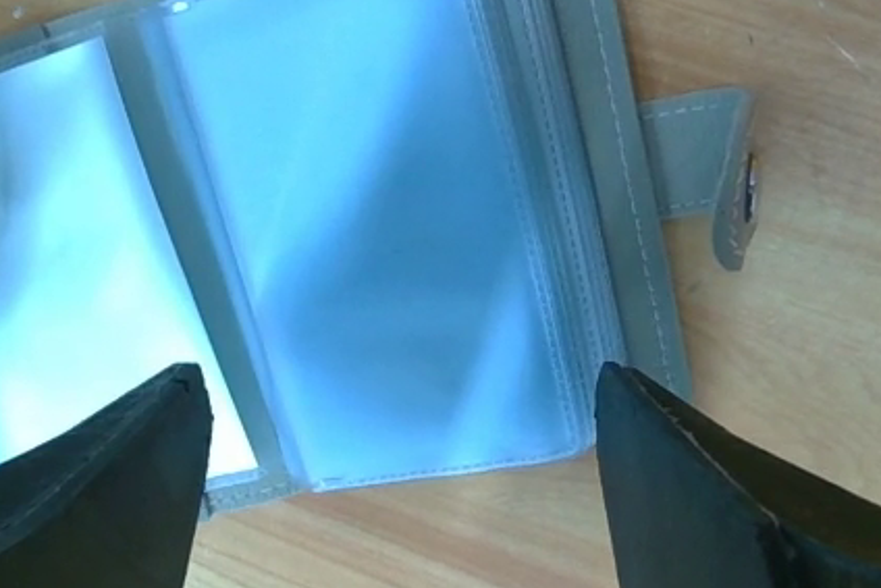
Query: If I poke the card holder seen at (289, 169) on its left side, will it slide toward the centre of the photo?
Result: Yes.
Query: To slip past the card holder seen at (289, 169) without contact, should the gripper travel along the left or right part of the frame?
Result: Right.
